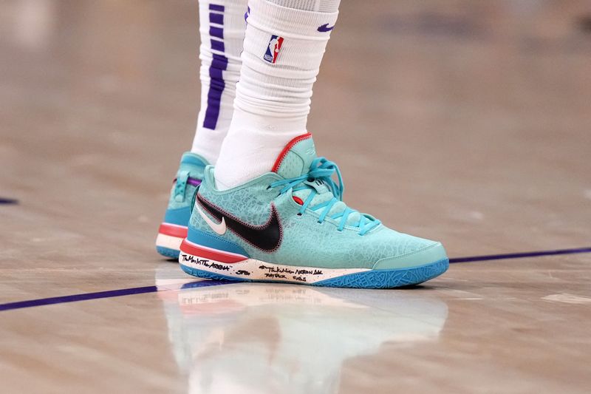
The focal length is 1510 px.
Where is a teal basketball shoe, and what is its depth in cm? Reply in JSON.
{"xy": [301, 231], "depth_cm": 179.6}
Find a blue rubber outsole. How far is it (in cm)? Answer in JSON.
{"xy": [353, 279], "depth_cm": 178.5}
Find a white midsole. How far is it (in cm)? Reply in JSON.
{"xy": [266, 270], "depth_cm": 180.6}
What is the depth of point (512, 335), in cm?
159.1
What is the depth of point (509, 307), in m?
1.71
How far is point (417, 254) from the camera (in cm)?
177.6
